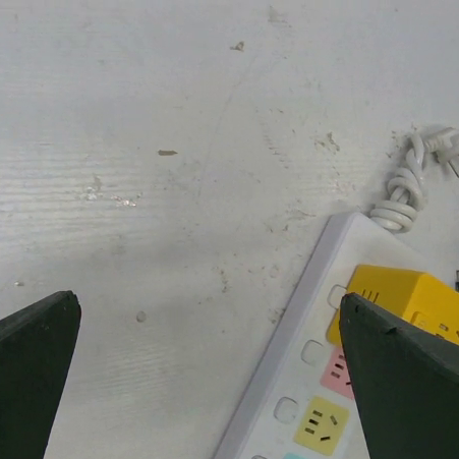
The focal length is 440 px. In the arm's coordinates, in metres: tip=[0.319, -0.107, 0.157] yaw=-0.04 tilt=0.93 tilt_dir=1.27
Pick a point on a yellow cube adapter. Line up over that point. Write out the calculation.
Yellow cube adapter: pixel (406, 290)
Where the gripper would land: (139, 275)
Gap right in the image: about 0.141 m
Gap up in the image: about -0.005 m
Image right, in the arm's axes = (cos(yaw), sin(yaw)) = (cos(-0.04), sin(-0.04)) = (0.999, -0.040)
Image up, in the arm's axes = (-sin(yaw), cos(yaw)) = (0.040, 0.999)
Move = gap right * image right + gap up * image up = 0.141 * (0.999, -0.040) + (-0.005) * (0.040, 0.999) = (0.141, -0.011) m
New position = tip + move = (0.319, -0.107) + (0.141, -0.011) = (0.460, -0.118) m
Distance to move = sqrt(0.141^2 + (-0.011)^2) = 0.141 m
Lined up to begin with (within 0.02 m)? 0.141 >= 0.02, so no
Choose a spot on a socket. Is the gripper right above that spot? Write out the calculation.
Socket: pixel (325, 419)
Where the gripper would land: (139, 275)
Gap right in the image: about 0.124 m
Gap up in the image: about -0.099 m
Image right, in the arm's axes = (cos(yaw), sin(yaw)) = (cos(-0.04), sin(-0.04)) = (0.999, -0.040)
Image up, in the arm's axes = (-sin(yaw), cos(yaw)) = (0.040, 0.999)
Move = gap right * image right + gap up * image up = 0.124 * (0.999, -0.040) + (-0.099) * (0.040, 0.999) = (0.120, -0.104) m
New position = tip + move = (0.319, -0.107) + (0.120, -0.104) = (0.439, -0.211) m
Distance to move = sqrt(0.120^2 + (-0.104)^2) = 0.159 m
Lined up (within 0.02 m)? 0.159 >= 0.02, so no
